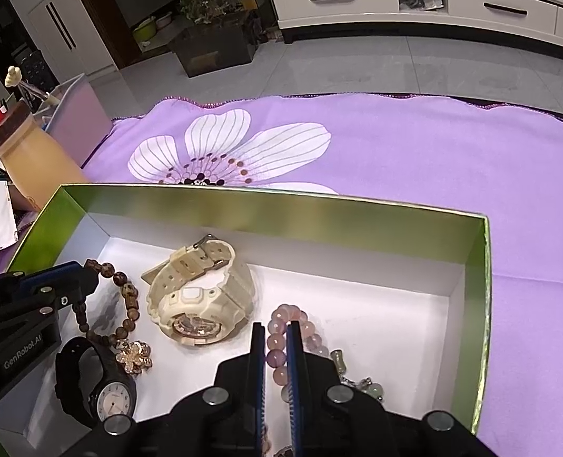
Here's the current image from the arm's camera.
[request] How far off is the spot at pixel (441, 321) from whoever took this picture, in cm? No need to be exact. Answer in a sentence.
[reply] The spot at pixel (441, 321) is at a depth of 16 centimeters.
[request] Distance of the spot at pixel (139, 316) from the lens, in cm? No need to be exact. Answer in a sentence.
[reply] The estimated depth of the spot at pixel (139, 316) from the camera is 21 centimeters.
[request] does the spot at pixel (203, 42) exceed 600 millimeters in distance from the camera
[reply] yes
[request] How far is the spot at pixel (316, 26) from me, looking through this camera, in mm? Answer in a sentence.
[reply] Along the camera's viewing axis, the spot at pixel (316, 26) is 1405 millimeters out.
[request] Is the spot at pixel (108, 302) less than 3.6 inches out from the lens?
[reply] no
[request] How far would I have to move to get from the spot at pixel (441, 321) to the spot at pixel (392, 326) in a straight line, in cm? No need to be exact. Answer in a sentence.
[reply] The actual distance between the spot at pixel (441, 321) and the spot at pixel (392, 326) is close to 3 centimeters.
